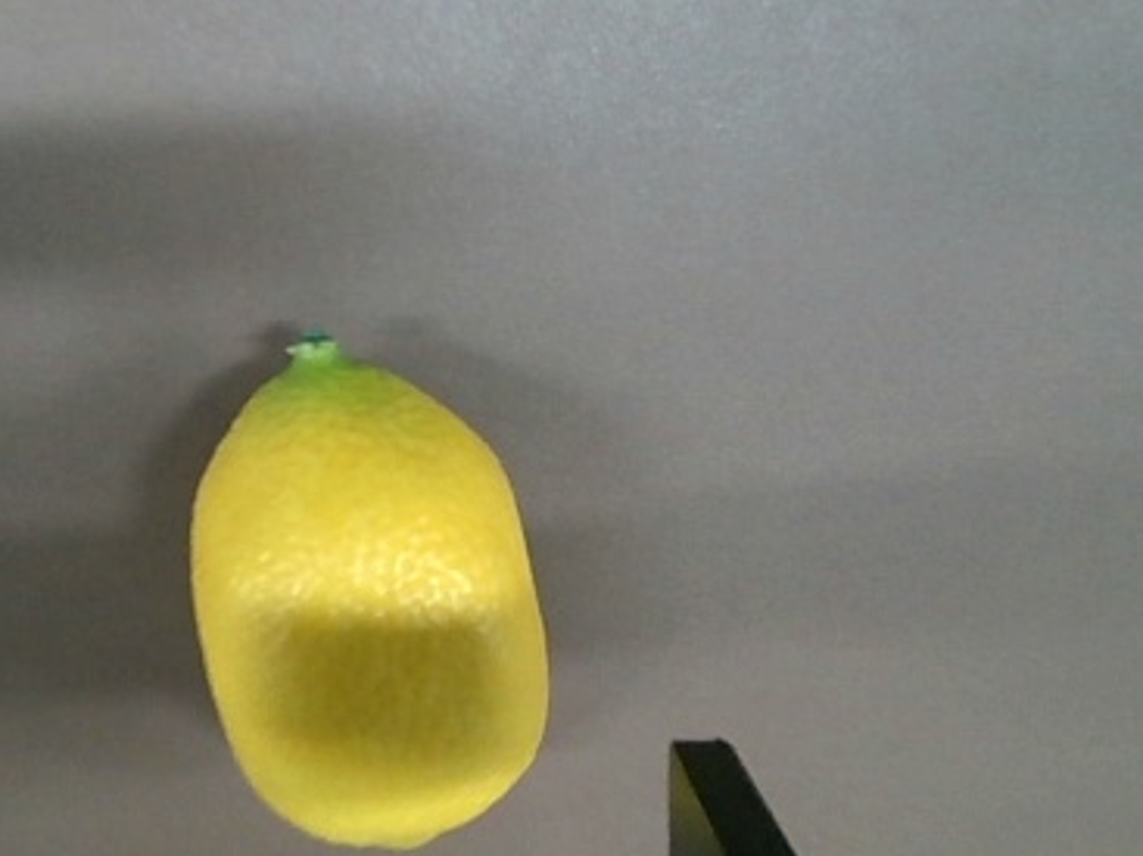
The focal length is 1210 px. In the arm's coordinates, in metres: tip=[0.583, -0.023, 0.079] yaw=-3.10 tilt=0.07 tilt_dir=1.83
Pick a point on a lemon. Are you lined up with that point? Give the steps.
Lemon: pixel (365, 602)
Going straight down, the gripper lands at: (323, 672)
Offset right in the picture ≈ 0.006 m
Offset up in the picture ≈ 0.011 m
Picture right, in the arm's axes = (cos(yaw), sin(yaw)) = (cos(-3.10), sin(-3.10)) = (-0.999, -0.042)
Picture up, in the arm's axes = (-sin(yaw), cos(yaw)) = (0.042, -0.999)
Move = offset right × picture right + offset up × picture up = 0.006 × (-0.999, -0.042) + 0.011 × (0.042, -0.999) = (-0.006, -0.011) m
Target = tip + move = (0.583, -0.023) + (-0.006, -0.011) = (0.577, -0.034) m
Length of the move = √((-0.006)² + (-0.011)²) = 0.013 m
Lined up (within 0.02 m)? 0.013 < 0.02, so yes
